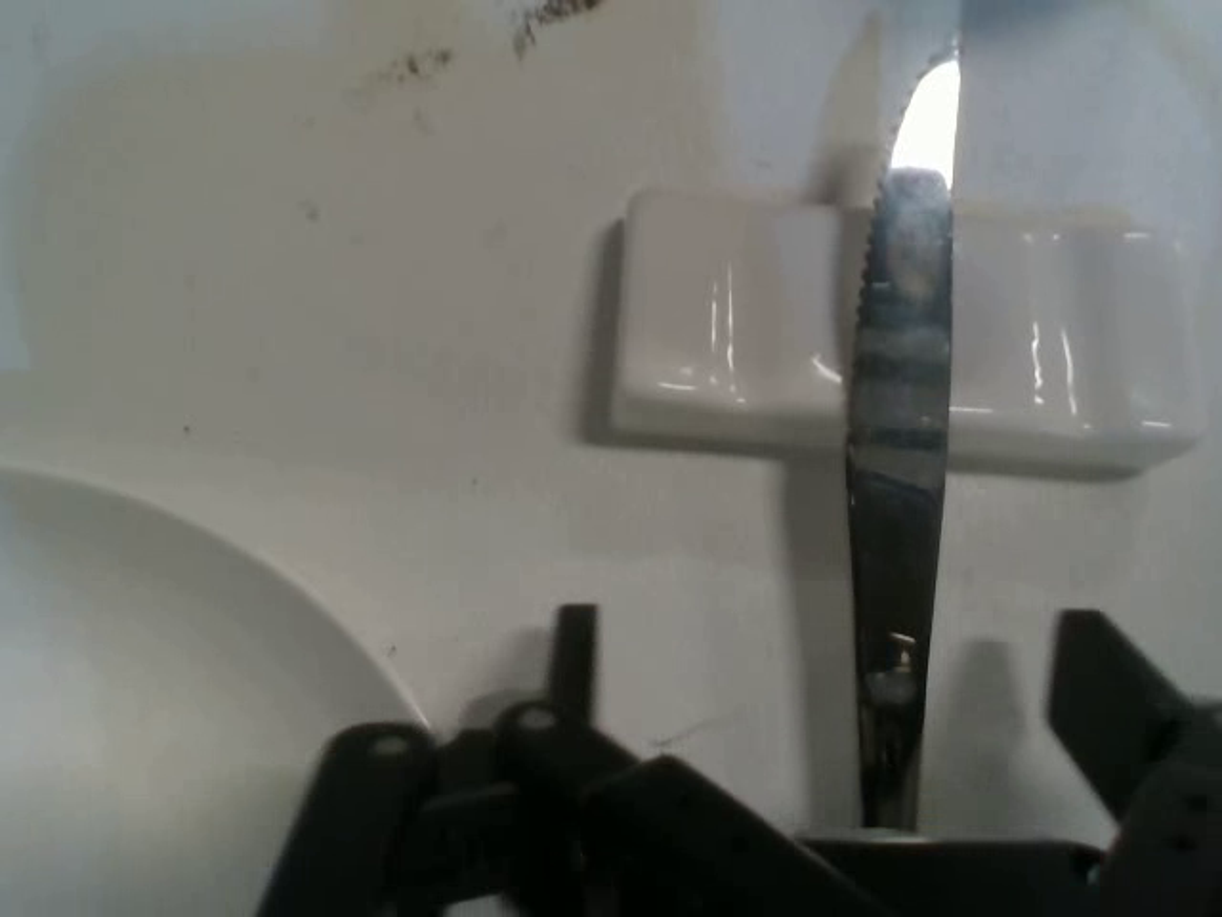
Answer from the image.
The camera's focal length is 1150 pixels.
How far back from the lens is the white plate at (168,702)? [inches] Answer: Around 7.6 inches.
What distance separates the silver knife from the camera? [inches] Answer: Around 8.0 inches.
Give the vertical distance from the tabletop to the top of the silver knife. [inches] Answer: Around 0.8 inches.
